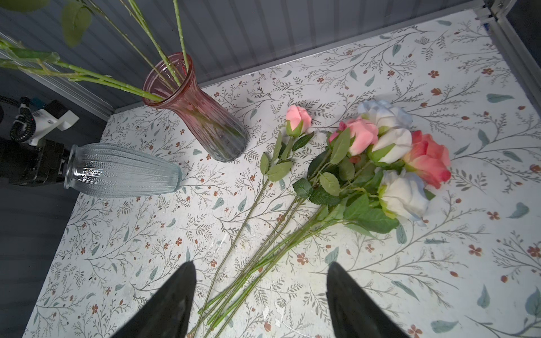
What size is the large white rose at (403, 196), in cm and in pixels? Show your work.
Real size ≈ 6.1 cm
Edge pixels: (400, 174), (407, 219)
Size in the image = √((407 − 400)² + (219 − 174)²) = 46 px
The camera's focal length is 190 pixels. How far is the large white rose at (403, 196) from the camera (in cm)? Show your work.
Depth = focal length × real size ÷ size in the image = 190 × 6.1 ÷ 46 = 25.2 cm
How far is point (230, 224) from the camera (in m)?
0.403
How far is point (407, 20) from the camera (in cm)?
43.4
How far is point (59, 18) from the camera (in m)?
0.485
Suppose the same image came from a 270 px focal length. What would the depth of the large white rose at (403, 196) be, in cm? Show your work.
Depth = focal length × real size ÷ size in the image = 270 × 6.1 ÷ 46 = 35.8 cm
